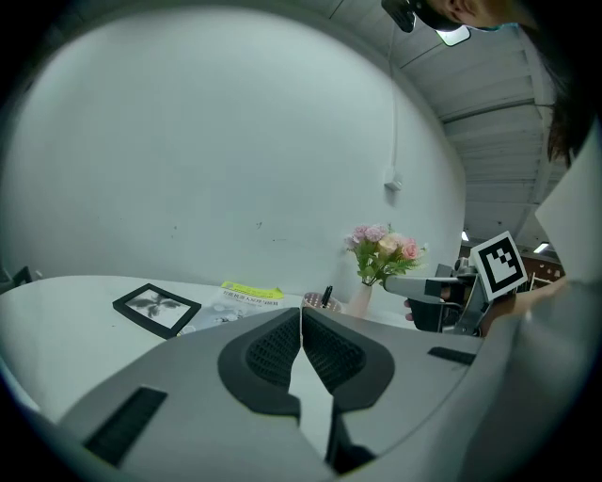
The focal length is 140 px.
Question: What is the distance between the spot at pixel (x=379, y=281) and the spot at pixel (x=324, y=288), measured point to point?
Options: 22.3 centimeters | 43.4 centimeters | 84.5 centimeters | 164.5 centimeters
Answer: 22.3 centimeters

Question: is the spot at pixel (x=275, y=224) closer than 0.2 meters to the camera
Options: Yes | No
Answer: No

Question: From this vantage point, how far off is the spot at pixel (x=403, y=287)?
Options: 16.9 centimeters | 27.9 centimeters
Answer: 16.9 centimeters

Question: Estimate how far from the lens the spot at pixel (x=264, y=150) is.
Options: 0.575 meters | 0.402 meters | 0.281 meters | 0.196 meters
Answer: 0.402 meters

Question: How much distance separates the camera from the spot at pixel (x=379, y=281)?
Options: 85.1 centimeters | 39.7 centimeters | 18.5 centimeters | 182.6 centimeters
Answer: 39.7 centimeters

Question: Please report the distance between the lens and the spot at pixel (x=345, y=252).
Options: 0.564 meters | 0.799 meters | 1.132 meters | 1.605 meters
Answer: 0.564 meters

